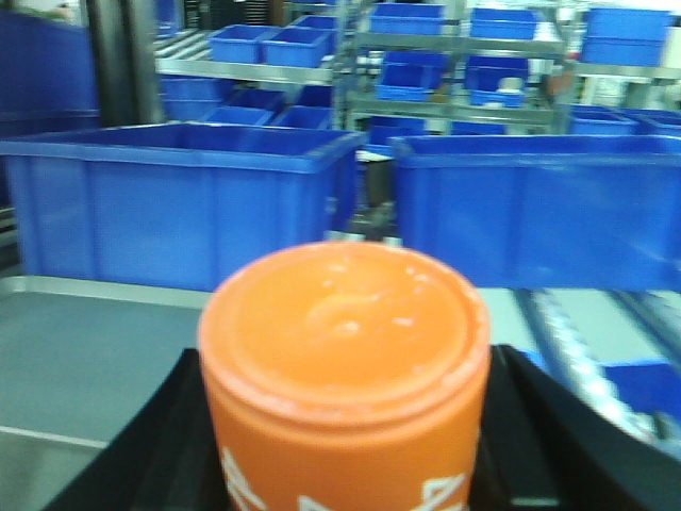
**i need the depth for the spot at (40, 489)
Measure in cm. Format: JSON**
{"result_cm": 30.3}

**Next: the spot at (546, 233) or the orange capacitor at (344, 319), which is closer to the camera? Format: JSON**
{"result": "orange capacitor at (344, 319)"}

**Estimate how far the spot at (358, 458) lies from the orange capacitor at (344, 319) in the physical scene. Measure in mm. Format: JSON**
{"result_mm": 21}

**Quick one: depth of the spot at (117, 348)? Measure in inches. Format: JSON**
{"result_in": 18.5}

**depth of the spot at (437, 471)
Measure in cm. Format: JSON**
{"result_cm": 7.4}

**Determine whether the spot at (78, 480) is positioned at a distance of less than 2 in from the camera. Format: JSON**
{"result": false}

